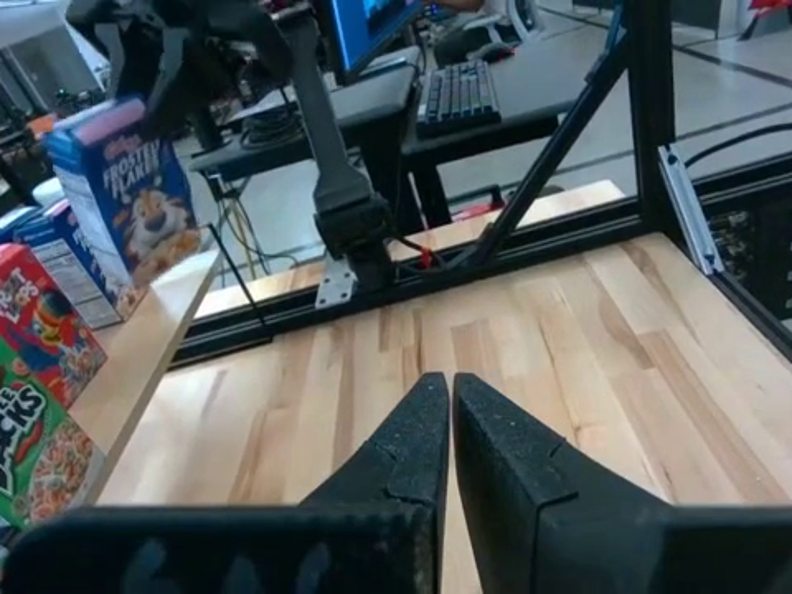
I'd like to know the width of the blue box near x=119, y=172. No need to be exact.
My estimate is 8 cm.

